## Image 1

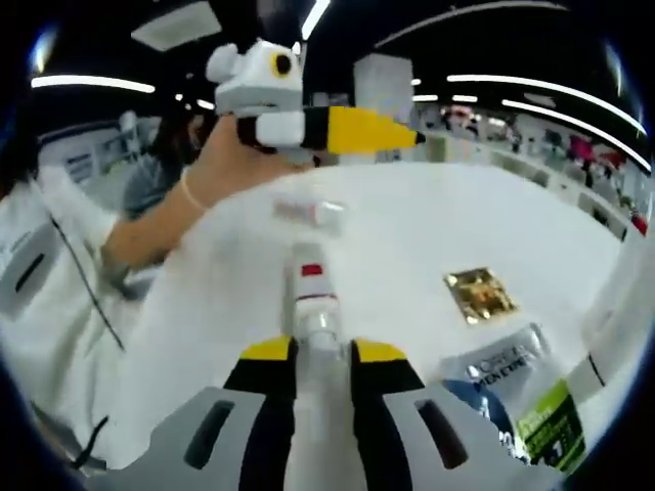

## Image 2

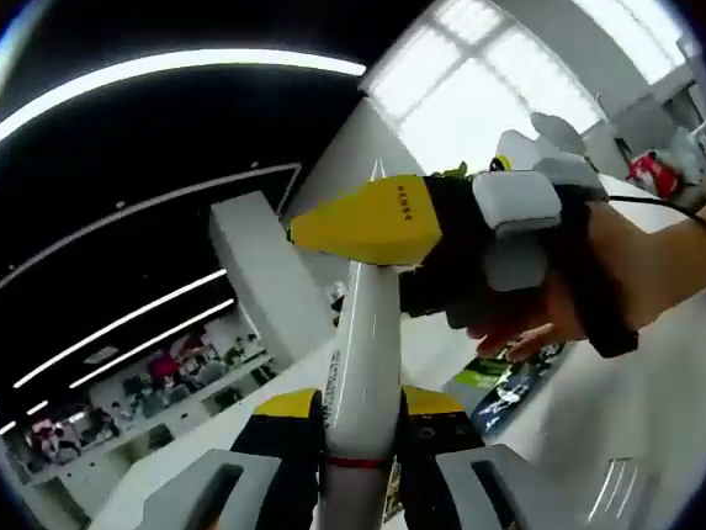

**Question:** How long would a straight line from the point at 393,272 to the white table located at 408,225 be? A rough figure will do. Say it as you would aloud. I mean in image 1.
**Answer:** Four inches

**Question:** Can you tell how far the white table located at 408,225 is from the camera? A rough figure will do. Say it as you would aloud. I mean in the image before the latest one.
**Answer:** Eleven inches

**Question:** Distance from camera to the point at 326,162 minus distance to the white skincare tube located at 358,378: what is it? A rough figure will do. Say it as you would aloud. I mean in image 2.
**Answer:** One hundred twenty-three inches

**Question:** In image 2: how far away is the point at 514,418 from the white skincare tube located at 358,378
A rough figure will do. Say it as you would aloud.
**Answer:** Six inches

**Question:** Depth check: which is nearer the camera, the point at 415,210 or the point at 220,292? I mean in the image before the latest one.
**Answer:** The point at 220,292

